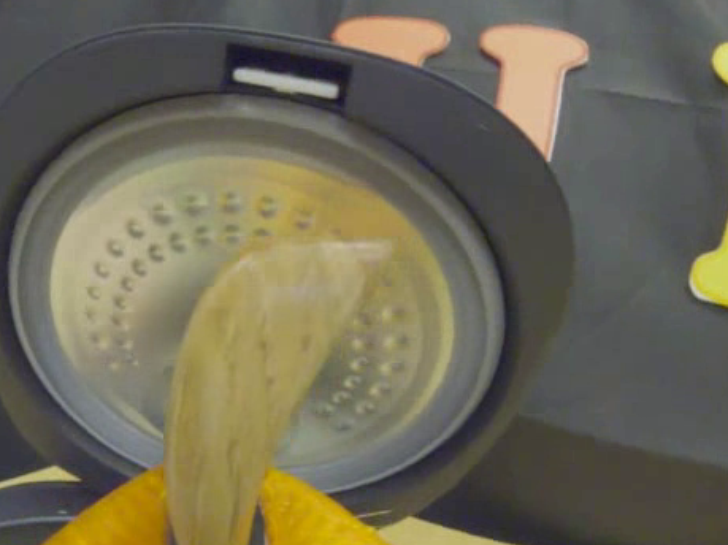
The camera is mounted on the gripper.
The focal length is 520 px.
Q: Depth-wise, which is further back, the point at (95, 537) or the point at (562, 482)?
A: The point at (562, 482)
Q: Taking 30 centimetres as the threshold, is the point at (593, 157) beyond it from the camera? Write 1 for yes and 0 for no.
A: 1
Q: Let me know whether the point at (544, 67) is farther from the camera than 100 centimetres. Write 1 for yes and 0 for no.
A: 0
